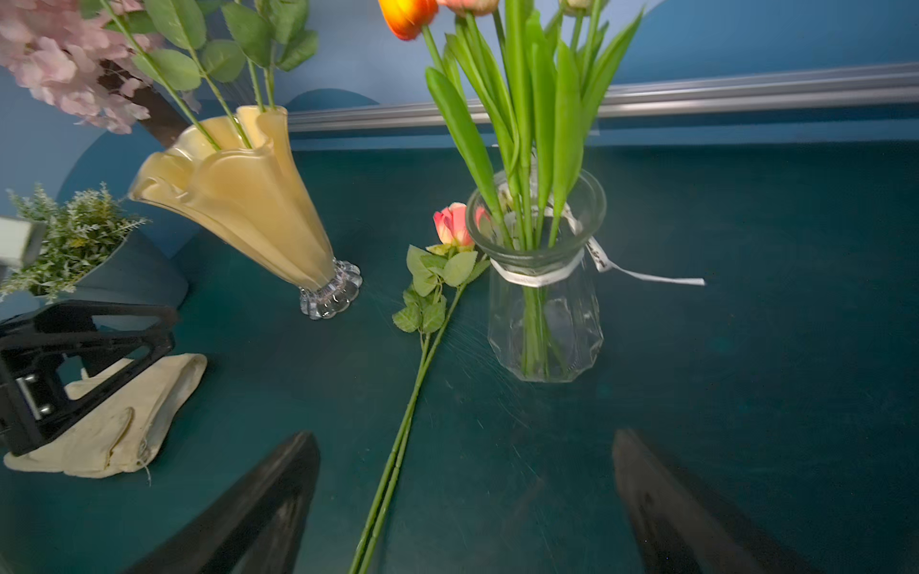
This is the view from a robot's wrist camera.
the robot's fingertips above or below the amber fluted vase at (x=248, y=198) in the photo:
below
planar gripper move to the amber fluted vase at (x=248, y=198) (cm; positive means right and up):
[-20.3, 1.0]
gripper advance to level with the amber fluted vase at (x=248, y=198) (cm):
23.8
